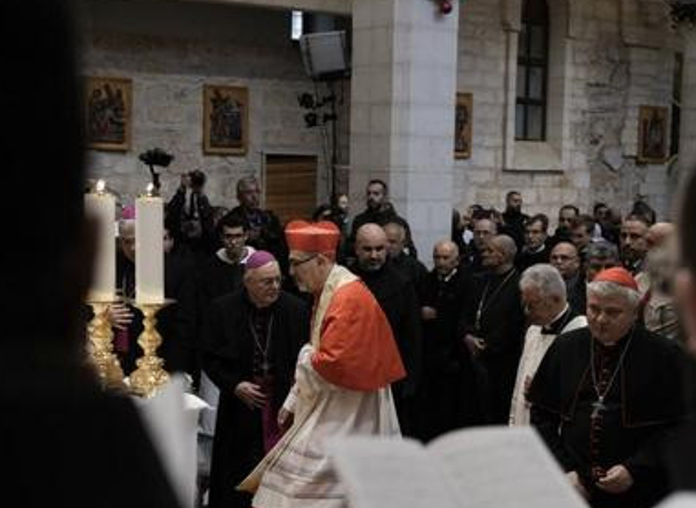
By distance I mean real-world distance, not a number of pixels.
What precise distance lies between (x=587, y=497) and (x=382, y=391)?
1.52 metres

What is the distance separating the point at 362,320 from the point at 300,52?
9788 mm

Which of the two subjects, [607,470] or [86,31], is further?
[86,31]

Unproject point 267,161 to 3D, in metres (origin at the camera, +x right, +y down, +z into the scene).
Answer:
(-0.94, -1.08, 14.80)

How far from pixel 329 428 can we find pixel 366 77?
16.3ft

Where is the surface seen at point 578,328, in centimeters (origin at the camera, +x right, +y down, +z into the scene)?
(93, 30, 503)

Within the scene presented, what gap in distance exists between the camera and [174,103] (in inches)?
548

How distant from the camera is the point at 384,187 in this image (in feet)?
32.3

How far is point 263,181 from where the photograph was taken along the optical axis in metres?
14.7

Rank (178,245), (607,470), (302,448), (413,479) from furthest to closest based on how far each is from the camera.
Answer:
(178,245) > (302,448) > (607,470) > (413,479)

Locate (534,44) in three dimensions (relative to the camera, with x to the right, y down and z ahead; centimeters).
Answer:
(251, -281, 1702)

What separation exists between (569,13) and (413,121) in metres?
7.82

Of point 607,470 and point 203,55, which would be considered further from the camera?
point 203,55

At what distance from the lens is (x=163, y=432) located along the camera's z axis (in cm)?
176

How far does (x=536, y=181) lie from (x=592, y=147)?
1154 millimetres

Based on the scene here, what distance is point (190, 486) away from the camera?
334 cm

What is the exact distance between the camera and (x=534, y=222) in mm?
10587

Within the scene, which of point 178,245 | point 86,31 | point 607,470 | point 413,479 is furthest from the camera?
point 86,31

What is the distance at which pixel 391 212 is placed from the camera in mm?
9392

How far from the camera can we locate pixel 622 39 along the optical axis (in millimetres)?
17588

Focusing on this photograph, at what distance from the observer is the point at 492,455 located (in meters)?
1.60

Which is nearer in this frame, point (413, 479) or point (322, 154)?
point (413, 479)

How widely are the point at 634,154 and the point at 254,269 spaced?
12.7 meters
